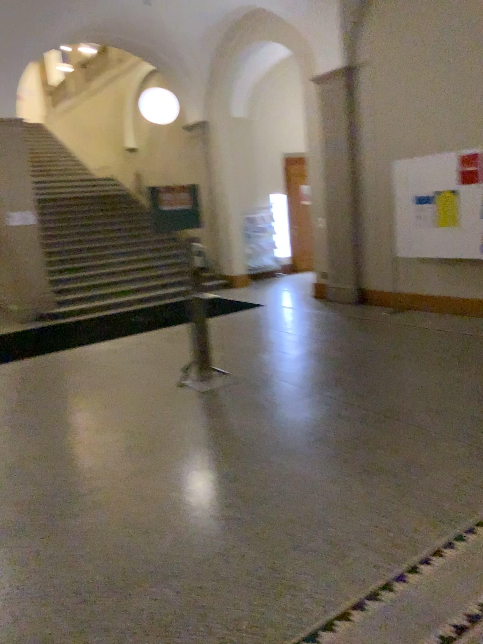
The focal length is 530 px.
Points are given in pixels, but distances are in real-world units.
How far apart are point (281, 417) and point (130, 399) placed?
142 centimetres

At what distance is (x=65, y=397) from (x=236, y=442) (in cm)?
199

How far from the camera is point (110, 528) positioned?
2717 millimetres

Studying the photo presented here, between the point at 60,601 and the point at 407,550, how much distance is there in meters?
1.50

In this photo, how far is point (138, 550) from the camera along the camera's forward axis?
8.24ft

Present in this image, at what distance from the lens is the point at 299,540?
8.14ft

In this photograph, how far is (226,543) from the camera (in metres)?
2.51

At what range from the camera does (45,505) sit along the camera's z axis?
301 centimetres

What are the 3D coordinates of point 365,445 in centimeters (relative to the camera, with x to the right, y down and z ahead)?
(79, 82, 337)

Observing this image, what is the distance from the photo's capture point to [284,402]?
4.23m

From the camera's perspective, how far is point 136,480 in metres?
3.19

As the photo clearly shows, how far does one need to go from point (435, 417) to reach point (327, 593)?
1914mm

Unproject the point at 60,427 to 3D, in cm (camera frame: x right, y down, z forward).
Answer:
(-140, 87, 413)

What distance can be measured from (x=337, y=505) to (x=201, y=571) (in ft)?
2.61

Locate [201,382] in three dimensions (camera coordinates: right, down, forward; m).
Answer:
(-0.36, 0.61, 4.85)

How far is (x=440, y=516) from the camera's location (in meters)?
2.59

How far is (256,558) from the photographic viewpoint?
238 centimetres
